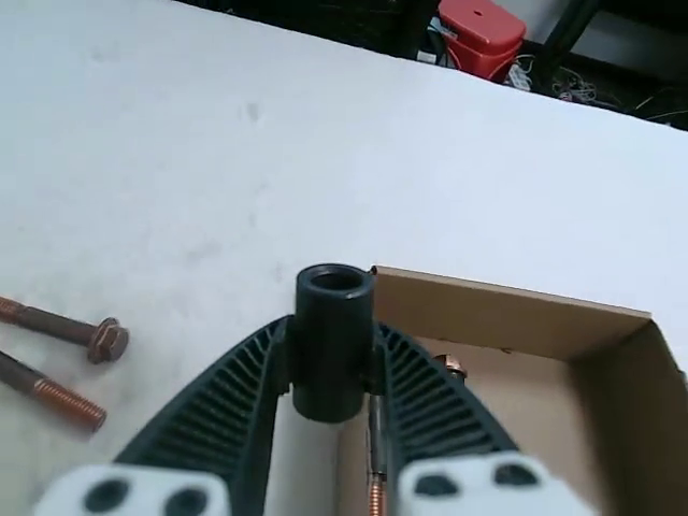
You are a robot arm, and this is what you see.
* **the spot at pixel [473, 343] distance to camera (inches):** 11.8
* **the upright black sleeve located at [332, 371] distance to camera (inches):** 5.1
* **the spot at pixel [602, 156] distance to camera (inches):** 18.8
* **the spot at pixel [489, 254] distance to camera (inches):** 14.2
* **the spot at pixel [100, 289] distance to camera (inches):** 10.2
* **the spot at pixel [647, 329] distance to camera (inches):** 10.7
